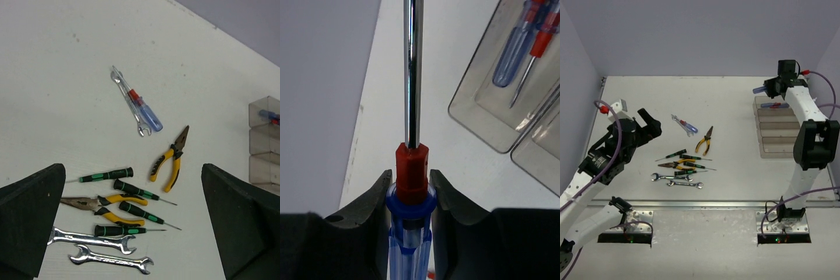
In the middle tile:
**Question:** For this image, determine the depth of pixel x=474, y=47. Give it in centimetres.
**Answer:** In camera coordinates, pixel x=474, y=47 has a depth of 26.8 centimetres.

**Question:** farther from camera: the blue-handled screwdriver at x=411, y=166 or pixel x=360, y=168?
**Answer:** In this photo, of the blue-handled screwdriver at x=411, y=166 and pixel x=360, y=168, the more distant one is pixel x=360, y=168.

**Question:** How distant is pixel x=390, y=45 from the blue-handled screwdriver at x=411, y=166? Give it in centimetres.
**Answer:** Going straight from the blue-handled screwdriver at x=411, y=166 to pixel x=390, y=45 covers 30.0 centimetres.

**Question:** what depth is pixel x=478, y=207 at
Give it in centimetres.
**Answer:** The estimated depth of pixel x=478, y=207 from the camera is 8.8 centimetres.

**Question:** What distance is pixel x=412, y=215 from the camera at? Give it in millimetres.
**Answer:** The estimated depth of pixel x=412, y=215 from the camera is 95 millimetres.

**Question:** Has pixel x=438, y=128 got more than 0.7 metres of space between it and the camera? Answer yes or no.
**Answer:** no

